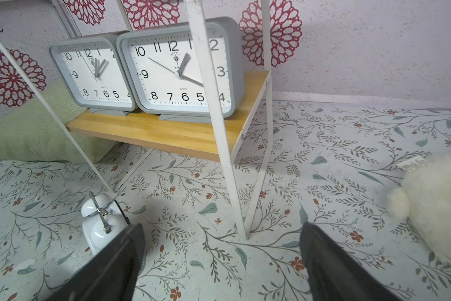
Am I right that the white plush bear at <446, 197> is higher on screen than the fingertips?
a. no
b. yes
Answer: b. yes
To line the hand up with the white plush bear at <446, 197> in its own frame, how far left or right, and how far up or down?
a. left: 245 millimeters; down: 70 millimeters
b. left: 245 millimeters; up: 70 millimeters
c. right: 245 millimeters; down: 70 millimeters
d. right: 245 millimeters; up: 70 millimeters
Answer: c. right: 245 millimeters; down: 70 millimeters
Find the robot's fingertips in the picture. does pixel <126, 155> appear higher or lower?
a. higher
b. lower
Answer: a. higher
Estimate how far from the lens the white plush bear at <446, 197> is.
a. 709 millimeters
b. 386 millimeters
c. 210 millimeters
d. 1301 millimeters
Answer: c. 210 millimeters
